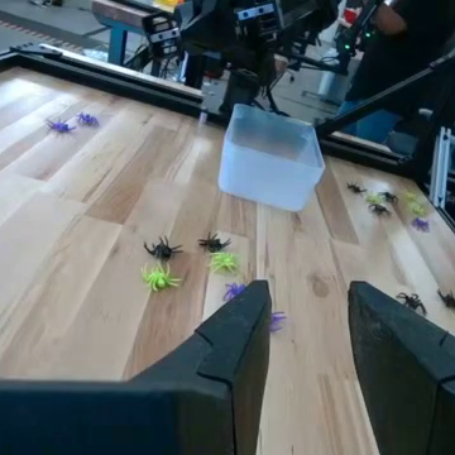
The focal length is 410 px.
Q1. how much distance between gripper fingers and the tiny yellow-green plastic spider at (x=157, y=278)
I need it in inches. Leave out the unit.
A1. 10.2

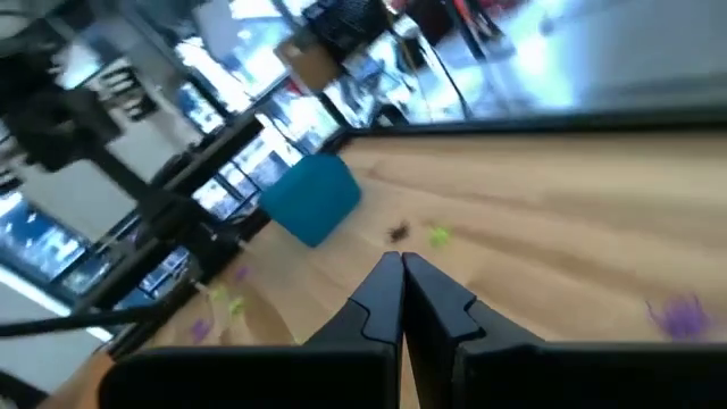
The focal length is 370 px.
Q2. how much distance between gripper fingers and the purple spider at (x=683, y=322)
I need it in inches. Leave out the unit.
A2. 7.0

